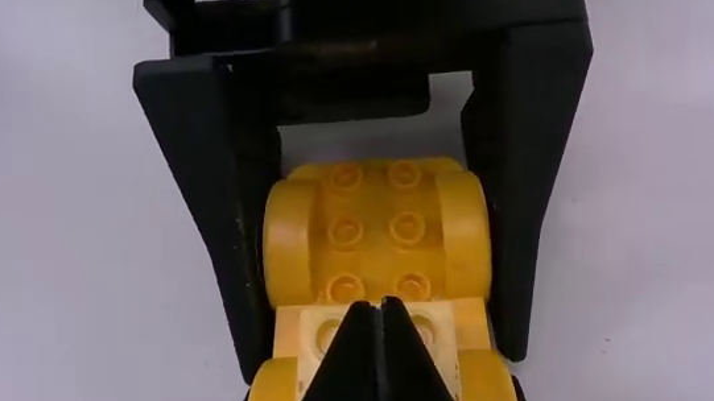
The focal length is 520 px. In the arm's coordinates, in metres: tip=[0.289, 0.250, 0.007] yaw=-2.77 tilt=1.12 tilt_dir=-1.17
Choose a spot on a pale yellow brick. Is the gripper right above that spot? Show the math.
Pale yellow brick: at (467, 318)
Going straight down, the gripper lands at: (386, 389)
Gap right in the picture ≈ 0.020 m
Gap up in the picture ≈ 0.009 m
Picture right, in the arm's axes = (cos(yaw), sin(yaw)) = (cos(-2.77), sin(-2.77)) = (-0.932, -0.363)
Picture up, in the arm's axes = (-sin(yaw), cos(yaw)) = (0.363, -0.932)
Move = gap right × picture right + gap up × picture up = 0.020 × (-0.932, -0.363) + 0.009 × (0.363, -0.932) = (-0.015, -0.016) m
Target = tip + move = (0.289, 0.250) + (-0.015, -0.016) = (0.274, 0.234) m
Distance to move = √((-0.015)² + (-0.016)²) = 0.022 m
Lined up (within 0.02 m)? 0.022 ≥ 0.02, so no
